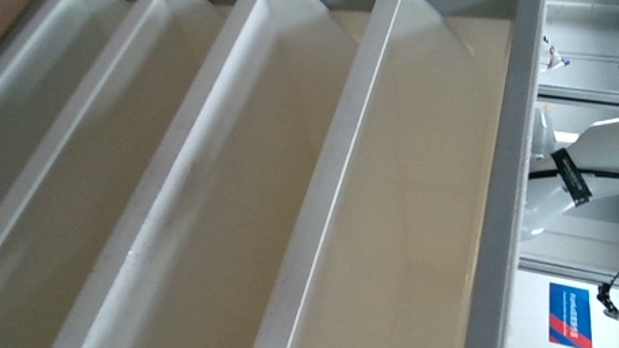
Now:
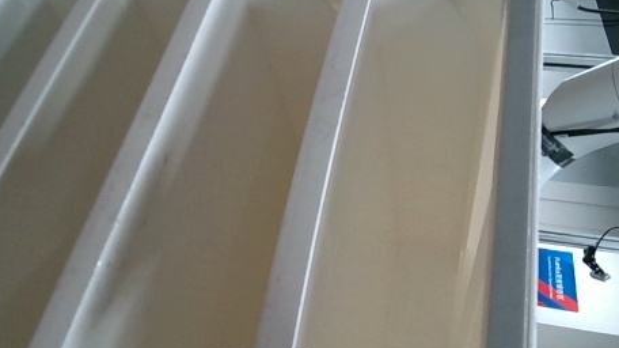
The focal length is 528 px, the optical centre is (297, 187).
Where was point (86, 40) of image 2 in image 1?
[129, 55]
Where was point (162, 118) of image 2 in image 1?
[193, 129]
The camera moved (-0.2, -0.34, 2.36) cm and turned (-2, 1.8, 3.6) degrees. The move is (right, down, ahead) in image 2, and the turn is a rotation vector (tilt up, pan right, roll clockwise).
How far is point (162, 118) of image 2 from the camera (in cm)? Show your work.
Match in image 1: (193, 129)
Lens distortion: small
Corrected for the turn = (193, 129) rotated by (2, -1.8, -3.6) degrees = (171, 117)
Parallax in x = 171 - 162 = 9 px, too small to triangulate
Estimated depth: about 19.7 cm
